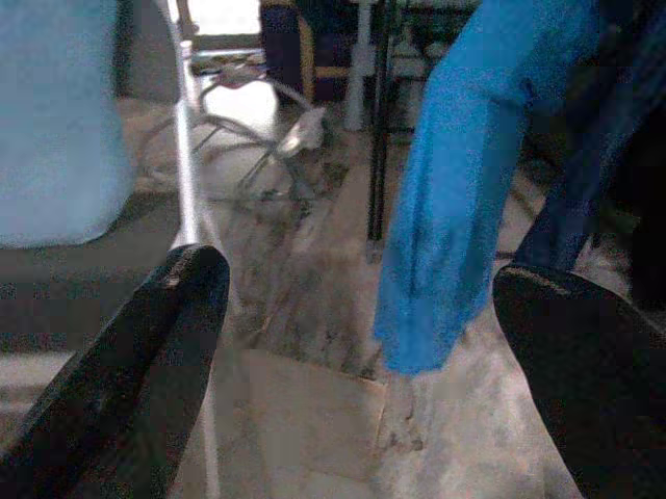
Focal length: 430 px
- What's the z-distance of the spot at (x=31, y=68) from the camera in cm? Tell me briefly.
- Roughly 52.2cm from the viewpoint.
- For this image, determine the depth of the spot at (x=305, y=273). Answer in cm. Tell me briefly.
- 111.1cm, roughly.
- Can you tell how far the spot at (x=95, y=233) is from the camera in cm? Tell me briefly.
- Estimated at 61.3cm.
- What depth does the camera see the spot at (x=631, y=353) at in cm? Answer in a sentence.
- The camera is 6.3cm from the spot at (x=631, y=353).
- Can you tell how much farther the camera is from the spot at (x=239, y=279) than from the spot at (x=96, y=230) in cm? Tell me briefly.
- 47.5cm.
